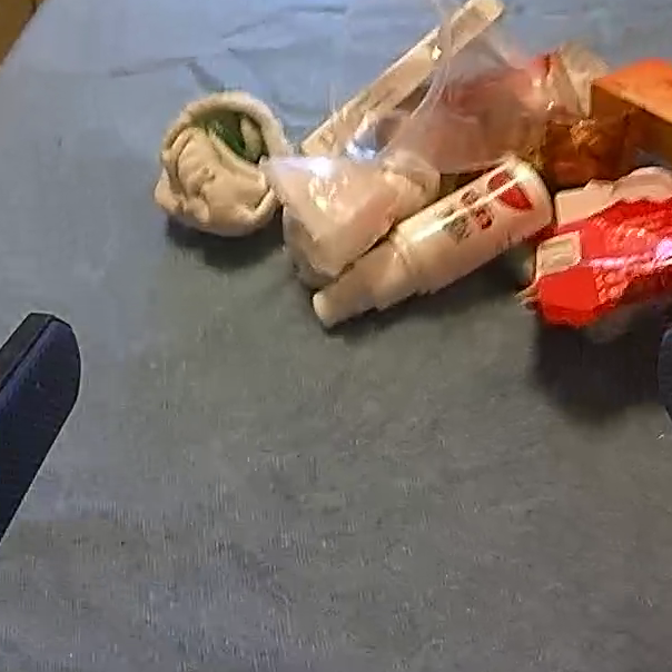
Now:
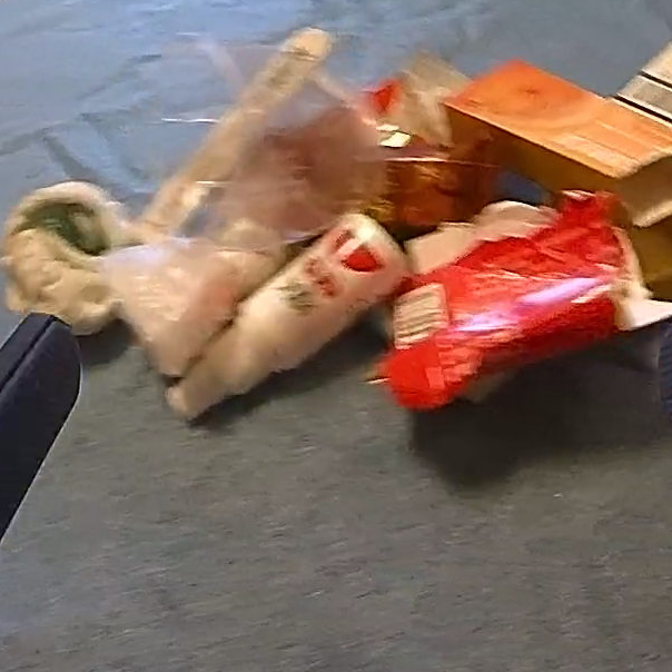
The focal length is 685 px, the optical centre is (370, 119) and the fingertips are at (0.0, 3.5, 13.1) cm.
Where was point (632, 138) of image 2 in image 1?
out of view
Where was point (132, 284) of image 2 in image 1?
[303, 188]
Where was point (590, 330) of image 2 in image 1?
out of view
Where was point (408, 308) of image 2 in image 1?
[548, 252]
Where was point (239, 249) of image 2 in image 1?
[401, 175]
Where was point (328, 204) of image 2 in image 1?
[487, 149]
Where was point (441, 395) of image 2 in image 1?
[589, 314]
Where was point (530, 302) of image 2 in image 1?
out of view
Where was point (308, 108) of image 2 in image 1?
[478, 62]
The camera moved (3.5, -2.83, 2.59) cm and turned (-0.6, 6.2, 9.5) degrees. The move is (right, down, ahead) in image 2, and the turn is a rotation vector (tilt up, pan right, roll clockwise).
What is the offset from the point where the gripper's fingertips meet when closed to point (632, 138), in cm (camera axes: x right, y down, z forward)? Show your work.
In image 1: out of view, so can't triangulate
Estimated depth ≈ 24.4 cm
Right of the camera ≈ 9.9 cm
Down from the camera ≈ 0.7 cm
Offset = (right, down, depth) - fingertips = (9.9, 0.7, 24.4) - (0.0, 3.5, 13.1) = (9.9, -2.8, 11.3) cm
Would the fingertips close on that exact spot? no
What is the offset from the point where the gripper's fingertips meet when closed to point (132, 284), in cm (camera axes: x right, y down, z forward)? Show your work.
In image 1: (303, 188)
Lens distortion: too large to triangulate
Estimated depth ≈ 22.1 cm
Right of the camera ≈ -8.2 cm
Down from the camera ≈ 5.7 cm
Offset = (right, down, depth) - fingertips = (-8.2, 5.7, 22.1) - (0.0, 3.5, 13.1) = (-8.2, 2.2, 9.0) cm
Would the fingertips close on that exact spot? no
